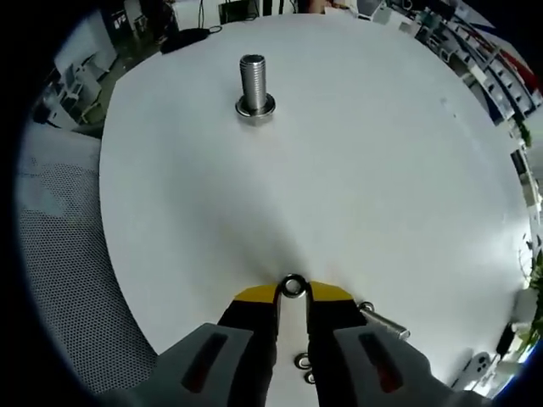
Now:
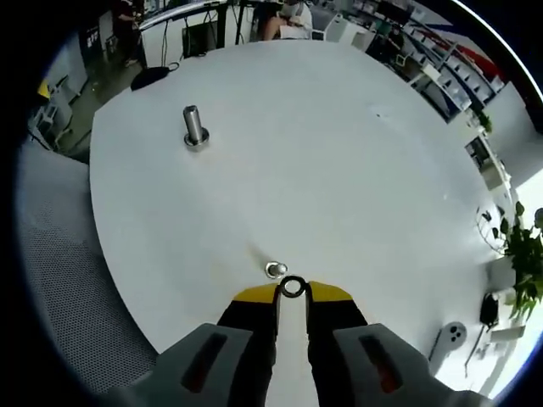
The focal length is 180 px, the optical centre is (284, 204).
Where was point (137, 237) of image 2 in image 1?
[159, 247]
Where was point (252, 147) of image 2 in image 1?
[334, 128]
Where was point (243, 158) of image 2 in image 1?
[323, 142]
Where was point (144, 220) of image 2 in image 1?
[169, 222]
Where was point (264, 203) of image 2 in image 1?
[355, 214]
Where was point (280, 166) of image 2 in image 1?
[372, 162]
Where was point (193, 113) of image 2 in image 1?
[257, 65]
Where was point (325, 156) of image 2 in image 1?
[417, 156]
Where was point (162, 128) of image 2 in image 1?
[201, 93]
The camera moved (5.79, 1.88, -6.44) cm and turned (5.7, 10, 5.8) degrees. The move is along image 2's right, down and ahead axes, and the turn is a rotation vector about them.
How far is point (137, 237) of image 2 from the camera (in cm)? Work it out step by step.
Match in image 1: (159, 247)
Lens distortion: too large to triangulate
Depth ~ 16.2 cm
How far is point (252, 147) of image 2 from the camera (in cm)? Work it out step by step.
Match in image 1: (334, 128)
Lens distortion: too large to triangulate
Depth ~ 23.8 cm
